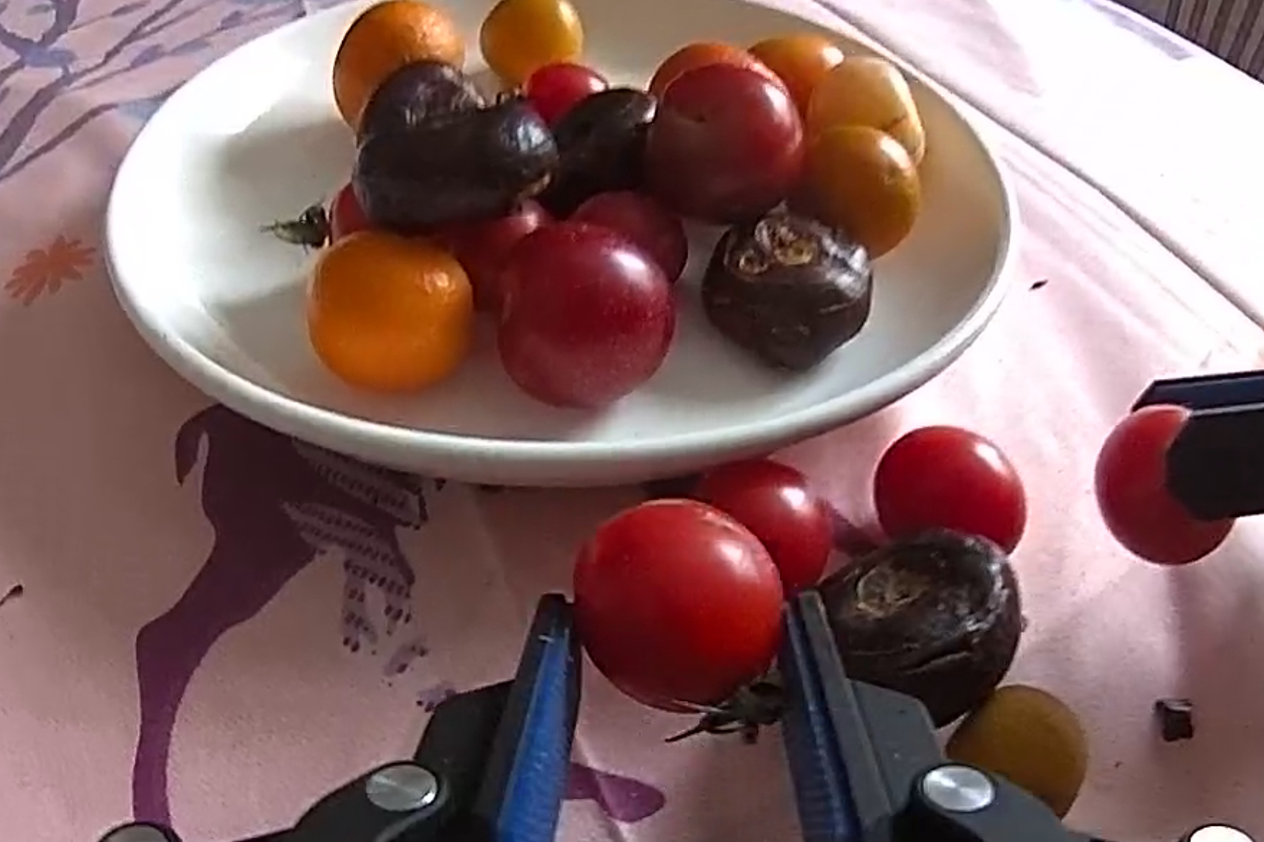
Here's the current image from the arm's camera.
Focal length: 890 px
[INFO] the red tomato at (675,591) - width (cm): 3
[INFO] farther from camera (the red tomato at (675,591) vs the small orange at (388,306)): small orange
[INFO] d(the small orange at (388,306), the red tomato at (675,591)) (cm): 10
